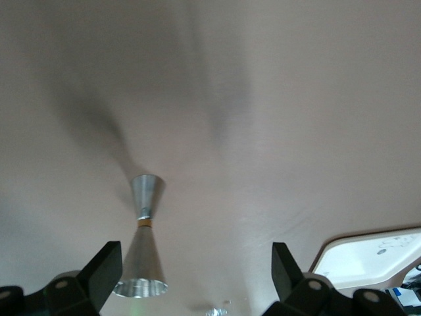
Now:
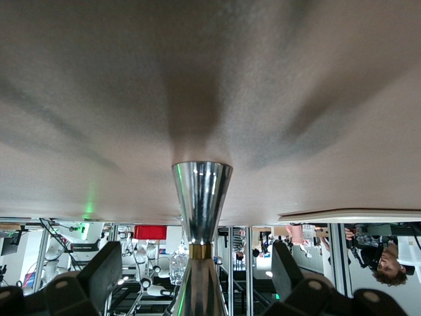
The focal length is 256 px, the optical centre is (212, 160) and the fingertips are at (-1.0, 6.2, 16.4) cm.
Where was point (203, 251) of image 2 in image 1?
[145, 222]
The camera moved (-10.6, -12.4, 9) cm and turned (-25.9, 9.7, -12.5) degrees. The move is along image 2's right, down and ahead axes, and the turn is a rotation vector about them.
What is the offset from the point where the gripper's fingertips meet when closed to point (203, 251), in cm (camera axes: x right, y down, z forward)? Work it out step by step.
Same point in image 1: (145, 222)
Lens distortion: small
Without the rotation = (145, 222) rotated by (25.9, -9.7, 12.5) degrees = (95, 83)
Shift in y = 83 - 251 = -168 px
Pixels from centre = 83 - 160 = -77 px
Depth = (focal length * move down - pixels from centre * move ahead) / shift = (256 * (-12.4) - (-77) * 9) / (-168) = (-3174.4 - (-693)) / (-168) = -2481.4 / (-168) = 14.8 cm
Right of the camera = (x - centre x) * depth / focal length = (203 - 212) * 14.8 / 256 = -0.5 cm
Down from the camera = (y - centre y) * depth / focal length = (251 - 160) * 14.8 / 256 = 5.3 cm
Offset = (right, down, depth) - fingertips = (-0.5, 5.3, 14.8) - (-1.0, 6.2, 16.4) = (0.5, -0.9, -1.6) cm
Would the fingertips close on that exact spot? maybe
